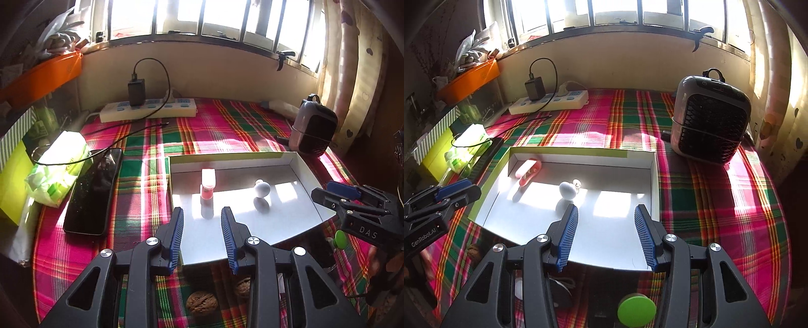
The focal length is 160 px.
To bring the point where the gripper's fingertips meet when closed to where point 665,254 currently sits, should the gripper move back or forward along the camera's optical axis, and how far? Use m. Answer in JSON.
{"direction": "back", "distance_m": 0.061}

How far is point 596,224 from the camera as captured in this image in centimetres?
17.6

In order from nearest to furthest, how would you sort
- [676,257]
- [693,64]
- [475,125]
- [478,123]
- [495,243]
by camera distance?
[676,257]
[495,243]
[475,125]
[693,64]
[478,123]

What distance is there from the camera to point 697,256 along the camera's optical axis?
0.062 metres

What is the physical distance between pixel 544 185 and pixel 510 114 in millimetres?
375

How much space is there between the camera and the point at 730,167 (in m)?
0.212

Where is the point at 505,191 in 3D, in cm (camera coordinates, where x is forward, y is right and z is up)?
(21.5, -16.1, -3.7)

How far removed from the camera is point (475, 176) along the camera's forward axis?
0.769 ft

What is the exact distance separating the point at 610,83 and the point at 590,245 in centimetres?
45.8

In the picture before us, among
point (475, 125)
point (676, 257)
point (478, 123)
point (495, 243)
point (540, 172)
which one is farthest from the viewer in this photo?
point (478, 123)

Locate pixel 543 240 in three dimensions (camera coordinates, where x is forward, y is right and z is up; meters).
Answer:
(0.073, -0.033, -0.039)

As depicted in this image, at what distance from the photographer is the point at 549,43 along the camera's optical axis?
0.349 metres

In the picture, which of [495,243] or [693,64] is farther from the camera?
[693,64]

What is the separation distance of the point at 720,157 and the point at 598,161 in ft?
0.626

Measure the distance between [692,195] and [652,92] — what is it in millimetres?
355

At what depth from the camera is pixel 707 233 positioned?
0.493 feet

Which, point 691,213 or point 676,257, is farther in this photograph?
point 691,213

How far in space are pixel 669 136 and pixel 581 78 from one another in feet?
1.152

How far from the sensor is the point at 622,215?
0.181 meters

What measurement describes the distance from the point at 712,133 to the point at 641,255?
0.182 meters

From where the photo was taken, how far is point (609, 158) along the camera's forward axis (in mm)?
219

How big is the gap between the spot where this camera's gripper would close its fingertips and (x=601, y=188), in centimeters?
8.0

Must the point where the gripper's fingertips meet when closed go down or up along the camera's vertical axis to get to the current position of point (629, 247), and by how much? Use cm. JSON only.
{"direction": "down", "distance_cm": 5.0}

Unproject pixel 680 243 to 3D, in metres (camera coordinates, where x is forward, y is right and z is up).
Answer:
(0.070, 0.041, -0.040)

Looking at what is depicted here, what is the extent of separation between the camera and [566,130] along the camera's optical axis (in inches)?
12.10

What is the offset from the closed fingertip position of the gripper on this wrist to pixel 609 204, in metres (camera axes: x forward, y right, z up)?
(0.062, 0.005, -0.008)

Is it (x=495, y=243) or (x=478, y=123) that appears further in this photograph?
(x=478, y=123)
